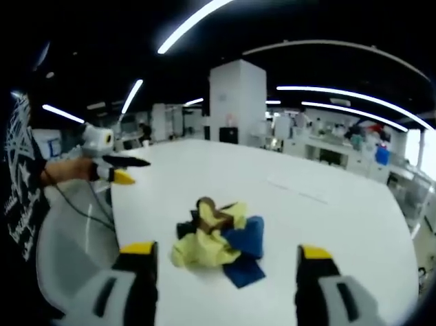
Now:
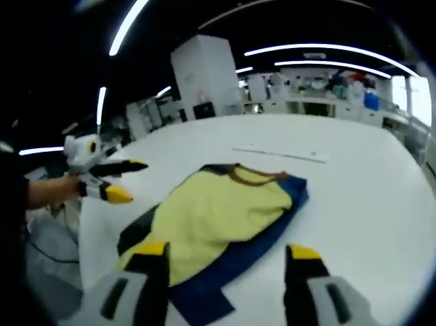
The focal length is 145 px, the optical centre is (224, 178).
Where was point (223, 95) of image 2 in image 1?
[250, 124]
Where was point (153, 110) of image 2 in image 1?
[177, 117]
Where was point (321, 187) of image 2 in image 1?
[320, 218]
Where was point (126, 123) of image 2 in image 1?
[149, 121]
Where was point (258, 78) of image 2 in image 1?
[285, 116]
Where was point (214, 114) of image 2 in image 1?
[236, 141]
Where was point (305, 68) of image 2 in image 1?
[329, 112]
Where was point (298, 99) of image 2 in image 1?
[316, 143]
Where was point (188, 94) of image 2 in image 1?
[217, 113]
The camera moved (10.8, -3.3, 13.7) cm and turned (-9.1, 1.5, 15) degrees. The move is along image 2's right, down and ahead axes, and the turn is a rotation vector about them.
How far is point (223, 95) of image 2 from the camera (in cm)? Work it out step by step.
Match in image 1: (250, 124)
Lens distortion: too large to triangulate
Depth by eye ≈ 258.8 cm
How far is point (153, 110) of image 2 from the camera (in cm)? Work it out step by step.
Match in image 1: (177, 117)
Lens distortion: too large to triangulate
Depth by eye ≈ 504.3 cm
